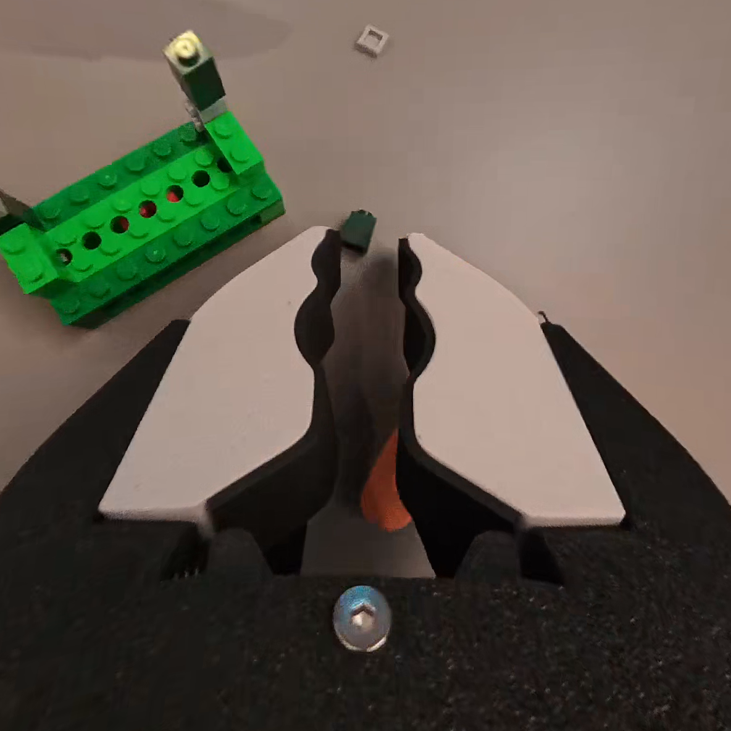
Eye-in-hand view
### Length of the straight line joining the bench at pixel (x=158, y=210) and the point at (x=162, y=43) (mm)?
64 mm

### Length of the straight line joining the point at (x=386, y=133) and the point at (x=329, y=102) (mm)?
21 mm

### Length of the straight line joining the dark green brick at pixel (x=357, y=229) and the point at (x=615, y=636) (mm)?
113 mm

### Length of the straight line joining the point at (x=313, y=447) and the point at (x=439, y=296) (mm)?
42 mm

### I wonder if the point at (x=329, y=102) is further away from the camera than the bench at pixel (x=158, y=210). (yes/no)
Yes

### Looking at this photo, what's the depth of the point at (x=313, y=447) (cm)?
7.4 cm

